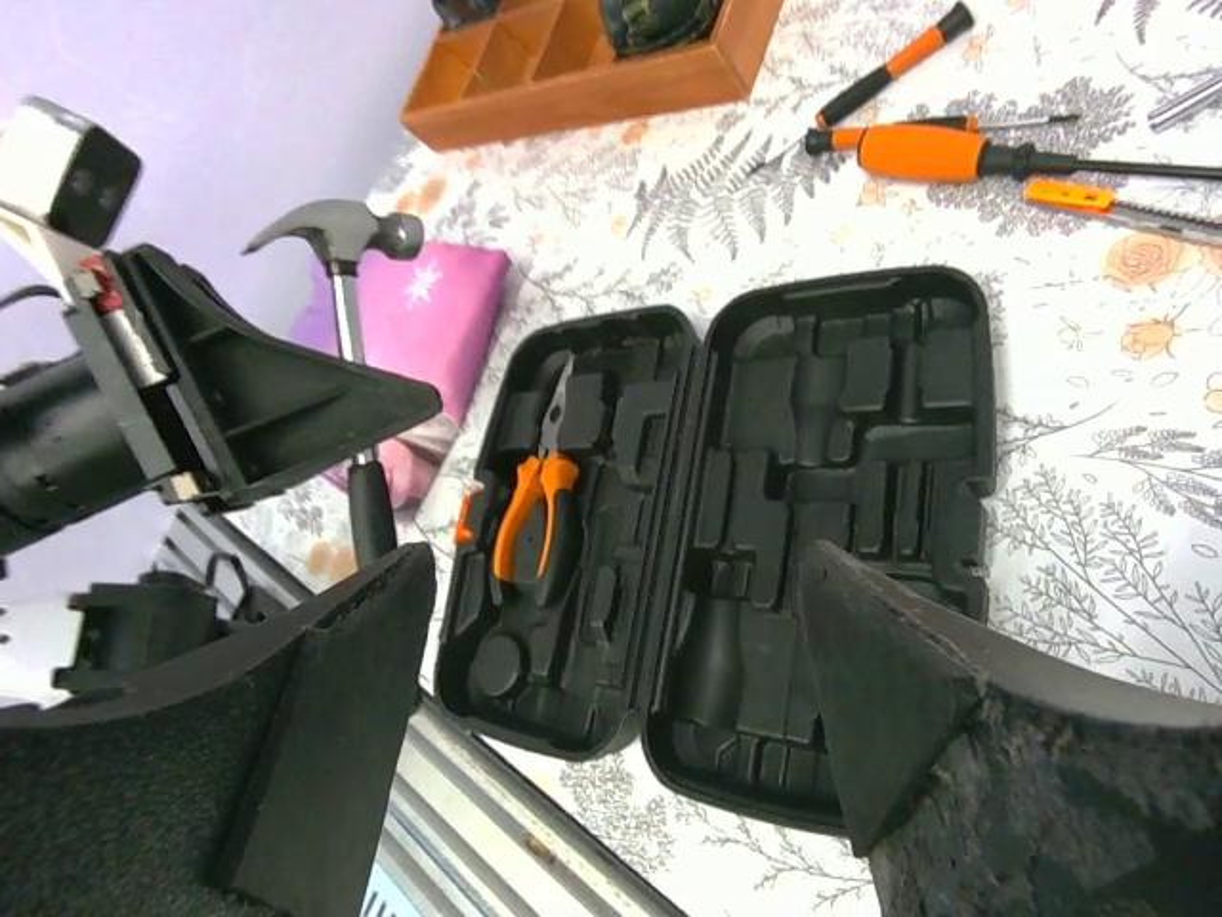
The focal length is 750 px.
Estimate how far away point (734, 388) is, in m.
0.406
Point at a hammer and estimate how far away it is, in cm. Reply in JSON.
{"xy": [340, 230], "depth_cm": 30.0}
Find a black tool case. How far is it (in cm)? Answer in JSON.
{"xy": [829, 415], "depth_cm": 37.0}
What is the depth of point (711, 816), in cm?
35.3
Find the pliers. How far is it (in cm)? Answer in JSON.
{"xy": [548, 476], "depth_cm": 44.7}
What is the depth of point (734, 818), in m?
0.346
